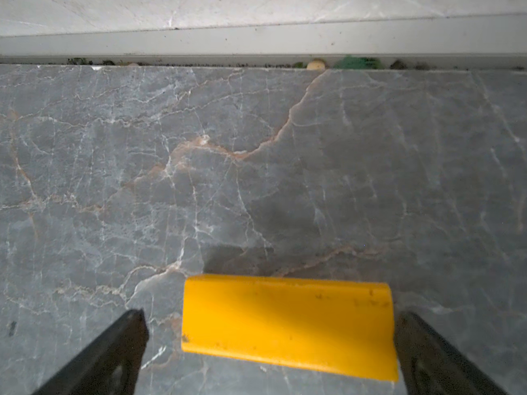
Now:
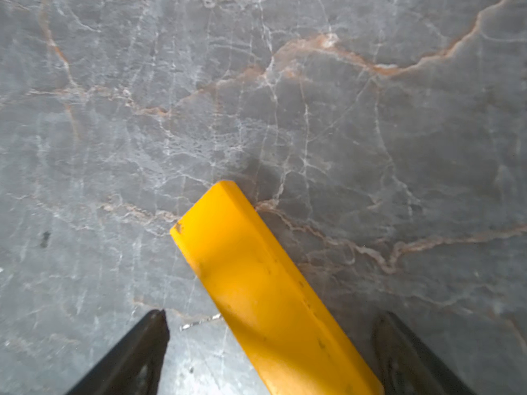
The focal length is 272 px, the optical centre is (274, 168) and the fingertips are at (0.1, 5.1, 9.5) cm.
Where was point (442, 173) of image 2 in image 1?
[282, 220]
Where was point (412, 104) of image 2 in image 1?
[258, 175]
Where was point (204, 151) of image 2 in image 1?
[128, 232]
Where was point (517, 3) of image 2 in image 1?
[309, 100]
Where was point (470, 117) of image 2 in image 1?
[293, 179]
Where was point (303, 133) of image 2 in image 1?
[193, 207]
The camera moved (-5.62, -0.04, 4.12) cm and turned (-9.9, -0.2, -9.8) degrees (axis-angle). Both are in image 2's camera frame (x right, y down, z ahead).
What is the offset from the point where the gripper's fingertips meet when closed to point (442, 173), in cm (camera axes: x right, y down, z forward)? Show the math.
In image 1: (282, 220)
Lens distortion: small
With the camera's turn undone = (282, 220) rotated by (9.9, 0.2, 9.8) degrees = (278, 173)
Disparity in x = 278 - 442 = -164 px
Pixels from centre = 278 - 274 = 4 px
Depth = (focal length * move right - pixels from centre * move ahead) / disparity = (272 * (-5.62) - 4 * 4.12) / (-164) = (-1528.64 - 16.48) / (-164) = -1545.12 / (-164) = 9.4 cm
Right of the camera = (x - centre x) * depth / focal length = (442 - 274) * 9.4 / 272 = 5.8 cm
Down from the camera = (y - centre y) * depth / focal length = (173 - 168) * 9.4 / 272 = 0.2 cm
Offset = (right, down, depth) - fingertips = (5.8, 0.2, 9.4) - (0.1, 5.1, 9.5) = (5.7, -4.9, -0.1) cm
Between the fingers? no
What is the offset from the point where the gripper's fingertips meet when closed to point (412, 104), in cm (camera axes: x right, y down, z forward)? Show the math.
In image 1: (258, 175)
Lens distortion: small
With the camera's turn undone = (258, 175) rotated by (9.9, 0.2, 9.8) degrees = (262, 125)
Disparity in x = 262 - 412 = -150 px
Pixels from centre = 262 - 274 = -12 px
Depth = (focal length * move right - pixels from centre * move ahead) / disparity = (272 * (-5.62) - (-12) * 4.12) / (-150) = (-1528.64 - (-49.44)) / (-150) = -1479.2 / (-150) = 9.9 cm
Right of the camera = (x - centre x) * depth / focal length = (412 - 274) * 9.9 / 272 = 5.0 cm
Down from the camera = (y - centre y) * depth / focal length = (104 - 168) * 9.9 / 272 = -2.3 cm
Offset = (right, down, depth) - fingertips = (5.0, -2.3, 9.9) - (0.1, 5.1, 9.5) = (4.9, -7.4, 0.4) cm
Between the fingers? no
